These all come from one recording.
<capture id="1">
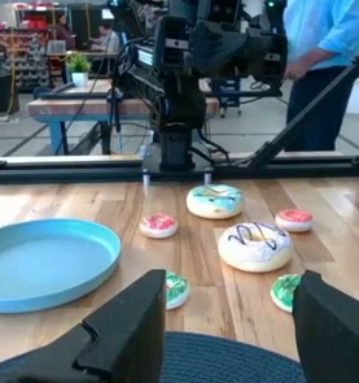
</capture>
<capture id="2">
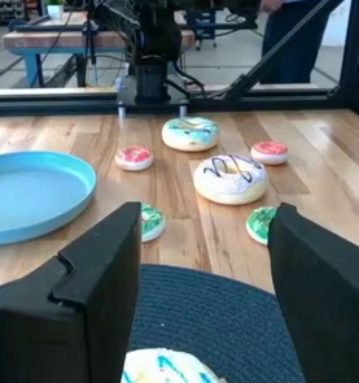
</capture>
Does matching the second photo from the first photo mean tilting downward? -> yes
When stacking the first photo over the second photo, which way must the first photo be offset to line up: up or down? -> up
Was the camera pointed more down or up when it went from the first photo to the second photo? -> down
